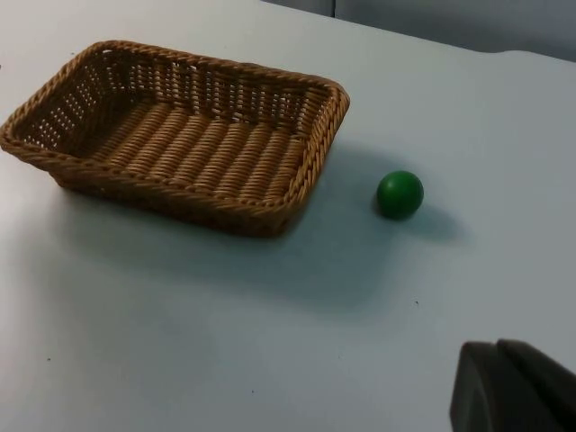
### Find the difference in distance from the camera, the point at (245, 131) versus the ball @ (399, 194). (in m) Round it.
0.10

### What is the depth value of the point at (390, 283) in m? Round it.
0.47

### Distance, the point at (395, 300) to the ball @ (399, 194) in m? Round it.
0.10

### At what distance from the camera does the point at (139, 163) appear in m? Round it.
0.56

